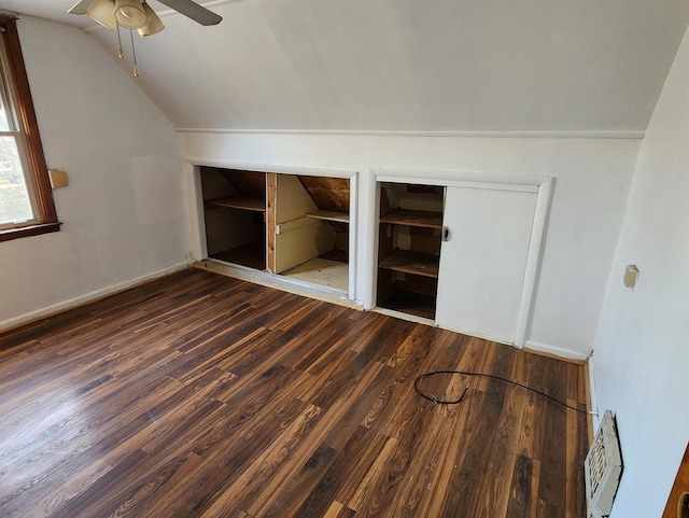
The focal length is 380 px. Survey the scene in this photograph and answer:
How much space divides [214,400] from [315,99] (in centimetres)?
219

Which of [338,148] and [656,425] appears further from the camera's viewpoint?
[338,148]

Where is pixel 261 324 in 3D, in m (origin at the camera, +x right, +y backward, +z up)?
(-0.70, -3.17, -0.55)

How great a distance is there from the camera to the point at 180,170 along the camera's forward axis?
4.21m

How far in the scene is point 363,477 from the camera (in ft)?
5.82

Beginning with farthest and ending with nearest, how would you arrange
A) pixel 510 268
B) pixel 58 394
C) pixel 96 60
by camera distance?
pixel 96 60
pixel 510 268
pixel 58 394

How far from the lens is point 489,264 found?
283 centimetres

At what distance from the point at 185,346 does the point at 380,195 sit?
77.4 inches

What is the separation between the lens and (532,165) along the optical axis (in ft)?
8.23

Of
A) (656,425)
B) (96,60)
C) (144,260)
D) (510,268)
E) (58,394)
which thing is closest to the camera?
(656,425)

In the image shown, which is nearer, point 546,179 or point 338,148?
point 546,179

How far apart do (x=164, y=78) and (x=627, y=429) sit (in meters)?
3.95

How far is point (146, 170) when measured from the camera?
12.7 ft

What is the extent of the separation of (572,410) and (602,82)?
6.01ft

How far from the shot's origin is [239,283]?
4.03m

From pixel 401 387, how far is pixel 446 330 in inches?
34.3

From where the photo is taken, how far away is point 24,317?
10.2 ft

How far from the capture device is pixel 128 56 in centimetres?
325

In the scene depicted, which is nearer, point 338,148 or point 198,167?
point 338,148

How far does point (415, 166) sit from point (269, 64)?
1.27m

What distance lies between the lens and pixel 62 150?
318cm

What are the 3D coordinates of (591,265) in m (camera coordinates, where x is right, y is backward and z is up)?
(1.63, -2.50, -0.04)

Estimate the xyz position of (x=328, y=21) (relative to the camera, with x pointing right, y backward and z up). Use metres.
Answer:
(-0.09, -2.15, 1.35)
